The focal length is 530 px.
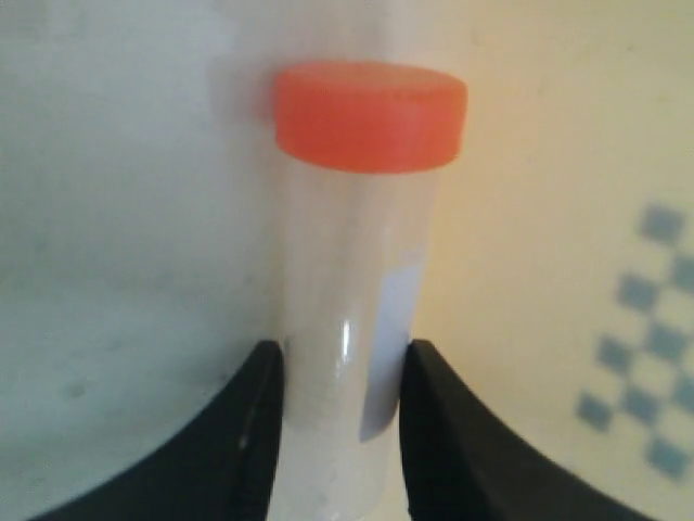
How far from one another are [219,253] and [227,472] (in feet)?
0.156

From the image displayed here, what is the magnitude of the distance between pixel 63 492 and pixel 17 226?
5.8cm

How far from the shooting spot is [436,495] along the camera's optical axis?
81 millimetres

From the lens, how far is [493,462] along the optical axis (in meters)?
0.072

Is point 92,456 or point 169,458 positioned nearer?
point 169,458

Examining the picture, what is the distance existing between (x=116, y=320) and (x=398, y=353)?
0.060 metres

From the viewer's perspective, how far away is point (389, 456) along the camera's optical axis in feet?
0.456

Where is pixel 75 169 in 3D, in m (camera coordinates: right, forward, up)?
(-0.044, 0.089, 0.011)

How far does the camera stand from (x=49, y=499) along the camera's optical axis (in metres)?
0.109

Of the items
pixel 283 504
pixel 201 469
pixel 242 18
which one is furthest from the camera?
pixel 283 504

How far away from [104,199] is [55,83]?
0.020m

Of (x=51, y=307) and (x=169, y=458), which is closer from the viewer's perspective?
(x=169, y=458)

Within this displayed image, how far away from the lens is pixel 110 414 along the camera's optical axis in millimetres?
109

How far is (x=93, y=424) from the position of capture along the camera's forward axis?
108 mm

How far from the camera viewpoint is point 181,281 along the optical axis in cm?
10.5

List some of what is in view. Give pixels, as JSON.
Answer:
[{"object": "orange-red cap", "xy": [370, 119]}]

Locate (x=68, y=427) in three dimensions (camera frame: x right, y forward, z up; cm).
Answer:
(-5.4, 10.5, -3.7)

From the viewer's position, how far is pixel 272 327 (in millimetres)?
119
